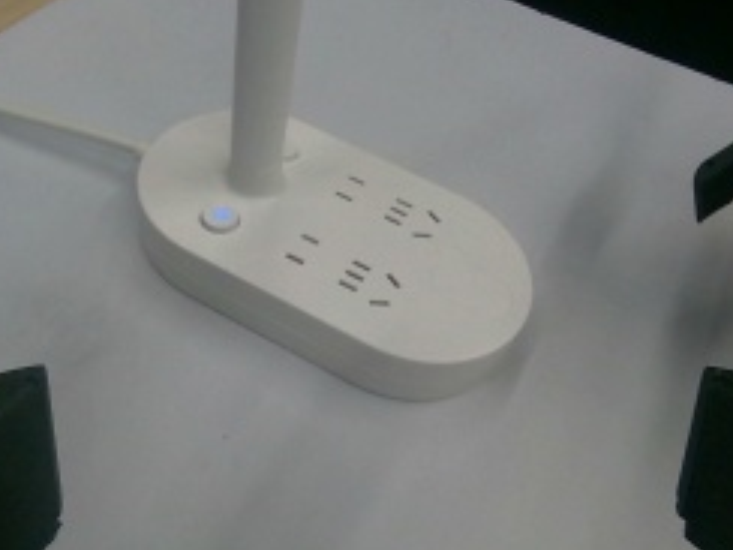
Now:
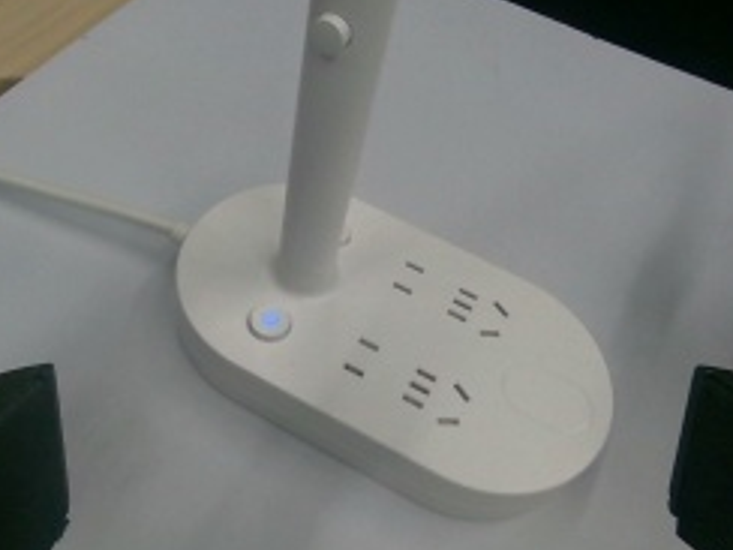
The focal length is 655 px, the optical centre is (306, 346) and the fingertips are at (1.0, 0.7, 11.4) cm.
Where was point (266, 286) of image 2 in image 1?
[218, 189]
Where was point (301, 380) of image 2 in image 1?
[247, 265]
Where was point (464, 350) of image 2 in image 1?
[397, 247]
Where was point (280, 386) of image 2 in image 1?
[227, 269]
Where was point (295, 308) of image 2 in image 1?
[244, 206]
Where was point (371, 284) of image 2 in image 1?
[315, 191]
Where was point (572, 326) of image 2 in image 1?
[498, 232]
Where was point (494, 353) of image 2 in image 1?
[424, 250]
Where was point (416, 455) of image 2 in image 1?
[349, 329]
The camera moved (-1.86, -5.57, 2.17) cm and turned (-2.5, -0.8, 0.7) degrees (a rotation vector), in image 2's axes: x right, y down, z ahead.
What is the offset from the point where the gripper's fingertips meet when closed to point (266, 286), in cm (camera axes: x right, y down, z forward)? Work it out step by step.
Match in image 1: (218, 189)
Lens distortion: small
Corrected for the turn = (218, 189) rotated by (2.5, 0.8, -0.7) degrees = (224, 160)
Parallax in y = 160 - 286 = -126 px
Pixels from centre = 160 - 346 = -186 px
Depth = (focal length * move down - pixels from centre * move ahead) / parallax = (655 * (-5.57) - (-186) * 2.17) / (-126) = (-3648.35 - (-403.62)) / (-126) = -3244.73 / (-126) = 25.8 cm
Right of the camera = (x - centre x) * depth / focal length = (266 - 306) * 25.8 / 655 = -1.6 cm
Down from the camera = (y - centre y) * depth / focal length = (286 - 346) * 25.8 / 655 = -2.4 cm
Offset = (right, down, depth) - fingertips = (-1.6, -2.4, 25.8) - (1.0, 0.7, 11.4) = (-2.6, -3.1, 14.4) cm
Between the fingers? no
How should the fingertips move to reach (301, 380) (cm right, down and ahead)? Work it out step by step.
Match in image 1: (247, 265)
Lens distortion: small
Corrected for the turn = (247, 265) rotated by (2.5, 0.8, -0.7) degrees = (255, 237)
Parallax in y = 237 - 380 = -143 px
Pixels from centre = 237 - 346 = -109 px
Depth = (focal length * move down - pixels from centre * move ahead) / parallax = (655 * (-5.57) - (-109) * 2.17) / (-143) = (-3648.35 - (-236.53)) / (-143) = -3411.82 / (-143) = 23.9 cm
Right of the camera = (x - centre x) * depth / focal length = (301 - 306) * 23.9 / 655 = -0.2 cm
Down from the camera = (y - centre y) * depth / focal length = (380 - 346) * 23.9 / 655 = 1.2 cm
Offset = (right, down, depth) - fingertips = (-0.2, 1.2, 23.9) - (1.0, 0.7, 11.4) = (-1.2, 0.5, 12.5) cm
Between the fingers? no
